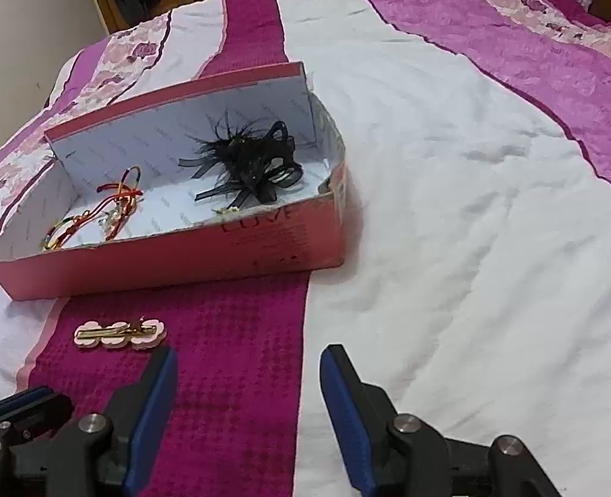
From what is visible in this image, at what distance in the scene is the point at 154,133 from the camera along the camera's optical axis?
0.31 metres

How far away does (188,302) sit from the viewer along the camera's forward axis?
0.677 ft

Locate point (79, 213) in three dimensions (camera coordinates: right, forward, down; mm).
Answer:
(-222, 314, -37)

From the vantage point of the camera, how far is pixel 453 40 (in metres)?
0.60

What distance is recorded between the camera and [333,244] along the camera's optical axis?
207 mm

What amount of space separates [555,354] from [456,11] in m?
1.06

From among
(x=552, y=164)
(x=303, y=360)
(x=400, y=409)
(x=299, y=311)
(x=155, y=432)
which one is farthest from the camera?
(x=552, y=164)

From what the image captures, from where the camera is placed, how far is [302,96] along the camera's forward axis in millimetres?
294

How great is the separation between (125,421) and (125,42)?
134.6 cm

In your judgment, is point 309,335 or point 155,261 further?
point 155,261

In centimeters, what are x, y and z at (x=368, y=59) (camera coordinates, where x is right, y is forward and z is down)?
(11.0, 52.5, -29.8)

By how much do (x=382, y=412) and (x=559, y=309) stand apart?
13.9cm

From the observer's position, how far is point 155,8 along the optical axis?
2.45m

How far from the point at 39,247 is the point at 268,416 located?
0.27 metres

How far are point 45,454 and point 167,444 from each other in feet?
0.31

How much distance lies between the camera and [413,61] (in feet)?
1.62

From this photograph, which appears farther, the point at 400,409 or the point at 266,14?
the point at 266,14

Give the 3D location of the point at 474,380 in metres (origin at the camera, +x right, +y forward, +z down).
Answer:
(0.078, 0.144, 0.057)

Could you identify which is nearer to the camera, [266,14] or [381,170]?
[381,170]

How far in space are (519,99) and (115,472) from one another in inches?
18.66

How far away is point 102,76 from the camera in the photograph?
2.971ft

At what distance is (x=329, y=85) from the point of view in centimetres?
45.2

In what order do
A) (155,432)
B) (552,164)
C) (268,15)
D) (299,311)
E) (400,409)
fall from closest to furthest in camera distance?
(155,432), (400,409), (299,311), (552,164), (268,15)
